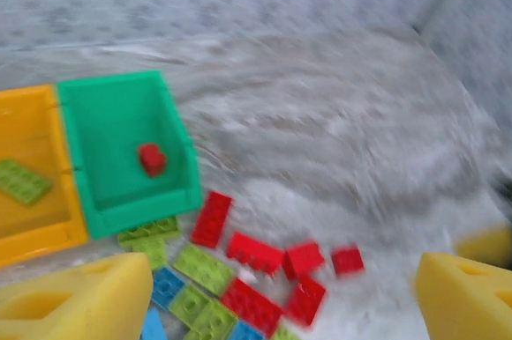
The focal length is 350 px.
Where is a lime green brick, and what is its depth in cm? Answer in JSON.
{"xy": [208, 271], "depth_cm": 38.4}
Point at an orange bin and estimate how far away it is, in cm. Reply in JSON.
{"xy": [28, 132], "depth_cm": 42.0}
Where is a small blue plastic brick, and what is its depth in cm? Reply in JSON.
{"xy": [167, 284], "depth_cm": 35.6}
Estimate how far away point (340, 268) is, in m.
0.417
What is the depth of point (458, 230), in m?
0.515
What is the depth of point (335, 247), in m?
0.449
